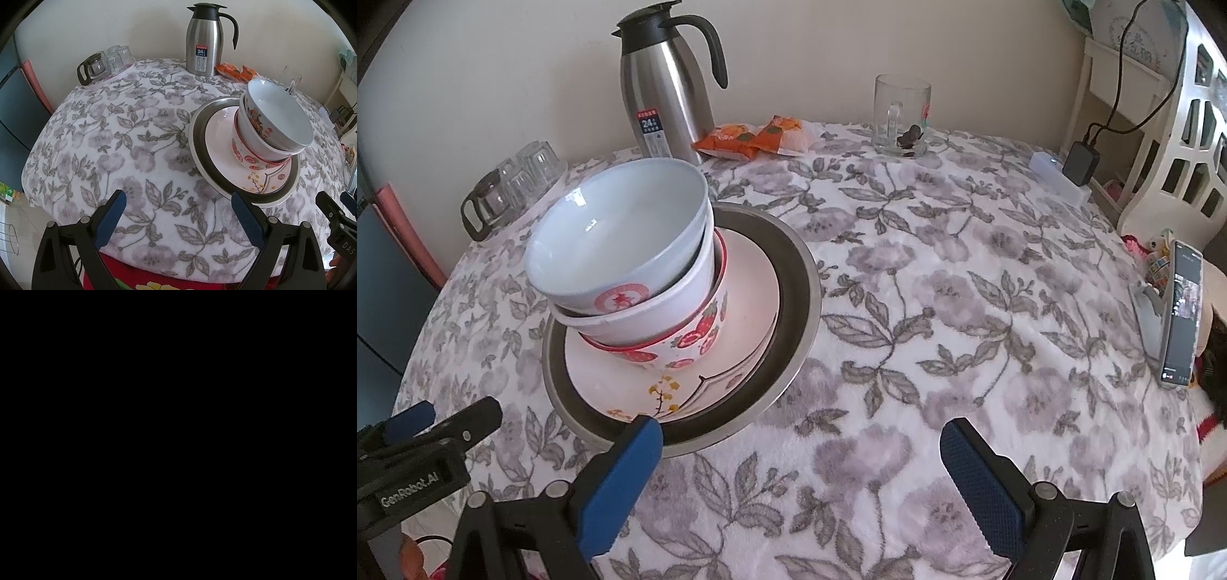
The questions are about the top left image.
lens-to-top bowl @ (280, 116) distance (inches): 6.2
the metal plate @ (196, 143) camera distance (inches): 8.2
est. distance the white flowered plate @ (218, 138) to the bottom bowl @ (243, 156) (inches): 2.1
